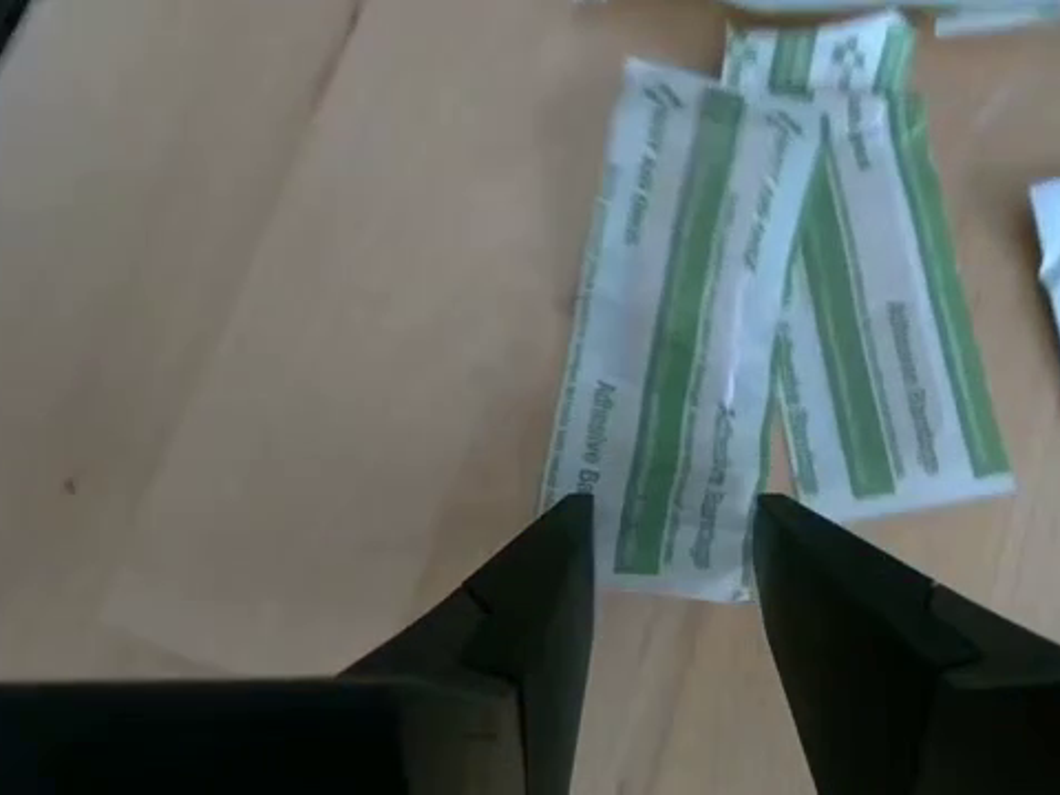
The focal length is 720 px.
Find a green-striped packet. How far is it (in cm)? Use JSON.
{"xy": [714, 151], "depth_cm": 12.1}
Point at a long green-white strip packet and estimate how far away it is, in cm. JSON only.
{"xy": [880, 374], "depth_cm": 11.8}
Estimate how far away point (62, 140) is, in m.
0.114
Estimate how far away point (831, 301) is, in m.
0.119
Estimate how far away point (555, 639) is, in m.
0.071
